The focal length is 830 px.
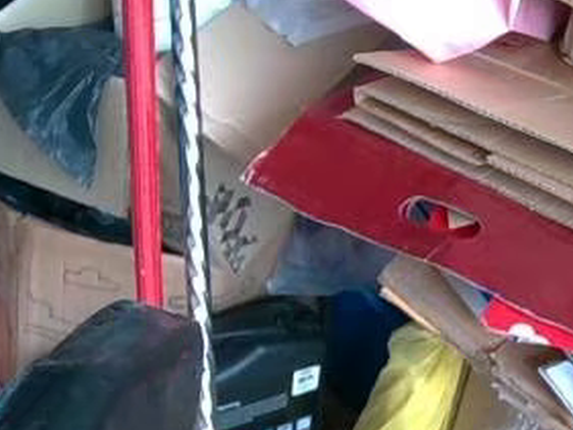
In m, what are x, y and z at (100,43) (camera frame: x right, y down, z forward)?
(-0.158, -0.148, 0.768)

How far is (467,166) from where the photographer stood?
53.2 centimetres

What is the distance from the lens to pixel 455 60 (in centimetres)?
60.3

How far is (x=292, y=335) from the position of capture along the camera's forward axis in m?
0.923

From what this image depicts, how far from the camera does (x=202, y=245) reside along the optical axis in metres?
0.713

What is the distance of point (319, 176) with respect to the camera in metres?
0.566

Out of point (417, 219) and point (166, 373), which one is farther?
point (417, 219)

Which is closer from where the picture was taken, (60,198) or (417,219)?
(417,219)

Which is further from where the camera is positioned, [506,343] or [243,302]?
[243,302]

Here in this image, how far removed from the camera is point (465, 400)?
84.0 centimetres

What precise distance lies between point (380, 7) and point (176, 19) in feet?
0.556

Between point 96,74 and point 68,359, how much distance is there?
2.245 ft

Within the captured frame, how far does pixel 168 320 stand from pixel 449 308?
1.495 feet

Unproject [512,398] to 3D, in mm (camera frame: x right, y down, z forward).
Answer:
(148, 120, 524)

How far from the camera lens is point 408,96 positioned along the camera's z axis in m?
0.565

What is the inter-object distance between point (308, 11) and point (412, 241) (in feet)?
0.934

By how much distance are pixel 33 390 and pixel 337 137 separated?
0.517 m

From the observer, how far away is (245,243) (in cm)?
88.1

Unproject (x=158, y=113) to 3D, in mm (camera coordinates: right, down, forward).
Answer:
(-92, -74, 635)

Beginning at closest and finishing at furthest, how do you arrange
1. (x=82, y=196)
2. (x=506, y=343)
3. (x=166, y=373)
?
(x=166, y=373) → (x=506, y=343) → (x=82, y=196)

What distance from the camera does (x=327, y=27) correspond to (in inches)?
28.56

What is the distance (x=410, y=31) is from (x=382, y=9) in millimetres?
25

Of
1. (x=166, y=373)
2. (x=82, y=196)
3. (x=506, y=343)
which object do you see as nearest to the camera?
(x=166, y=373)
